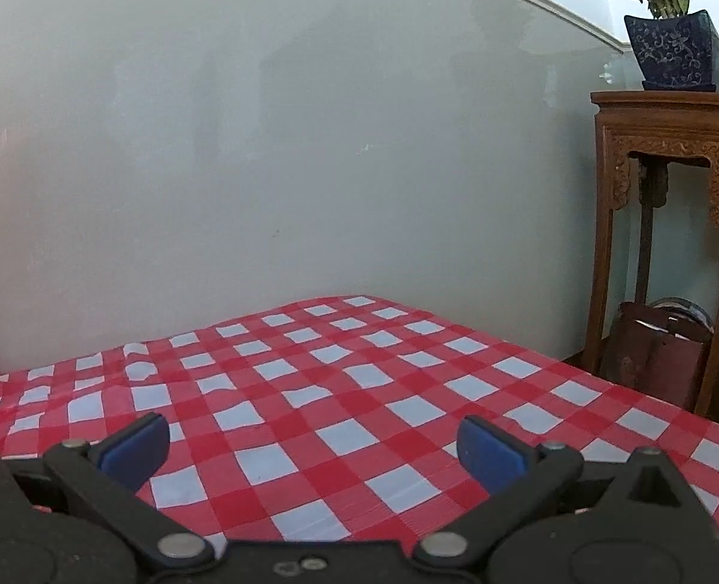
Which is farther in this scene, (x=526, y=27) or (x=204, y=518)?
(x=526, y=27)

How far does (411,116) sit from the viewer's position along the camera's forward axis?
2.095ft

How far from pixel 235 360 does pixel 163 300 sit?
0.481ft

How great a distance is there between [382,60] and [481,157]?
0.244 metres

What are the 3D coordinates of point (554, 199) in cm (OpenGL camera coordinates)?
(41.2, 19.5, -86.3)

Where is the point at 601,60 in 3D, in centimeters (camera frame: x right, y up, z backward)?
(64.9, 60.8, -93.3)

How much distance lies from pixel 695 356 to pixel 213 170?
2.744 ft

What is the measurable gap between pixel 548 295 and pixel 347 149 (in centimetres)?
56.2

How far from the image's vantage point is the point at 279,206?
0.553m

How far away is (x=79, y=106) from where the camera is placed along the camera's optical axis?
1.303 ft

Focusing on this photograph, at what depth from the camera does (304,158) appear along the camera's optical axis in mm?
560

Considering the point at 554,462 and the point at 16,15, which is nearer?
the point at 554,462

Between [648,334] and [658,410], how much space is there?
54.8 cm

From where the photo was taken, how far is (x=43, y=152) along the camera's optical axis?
38.5 centimetres

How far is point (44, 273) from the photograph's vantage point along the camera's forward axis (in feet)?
1.342

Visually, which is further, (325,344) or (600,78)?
(600,78)

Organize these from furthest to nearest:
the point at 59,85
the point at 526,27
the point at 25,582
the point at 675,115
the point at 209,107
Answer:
the point at 526,27, the point at 675,115, the point at 209,107, the point at 59,85, the point at 25,582

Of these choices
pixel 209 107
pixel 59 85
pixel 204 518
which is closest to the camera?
pixel 204 518

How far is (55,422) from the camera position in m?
0.285

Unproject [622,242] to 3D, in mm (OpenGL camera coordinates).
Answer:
(721, 141, -1063)

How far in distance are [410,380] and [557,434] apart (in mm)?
132

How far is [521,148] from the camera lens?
2.577ft

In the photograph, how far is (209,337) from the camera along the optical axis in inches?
18.78
